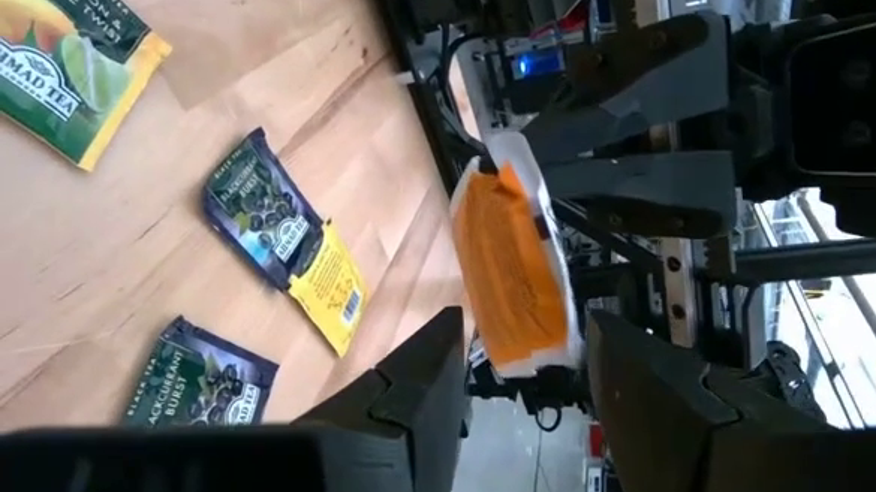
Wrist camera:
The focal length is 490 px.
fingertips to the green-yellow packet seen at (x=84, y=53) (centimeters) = 21.4
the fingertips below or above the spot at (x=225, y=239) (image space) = below
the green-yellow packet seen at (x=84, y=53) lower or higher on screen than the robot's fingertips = higher
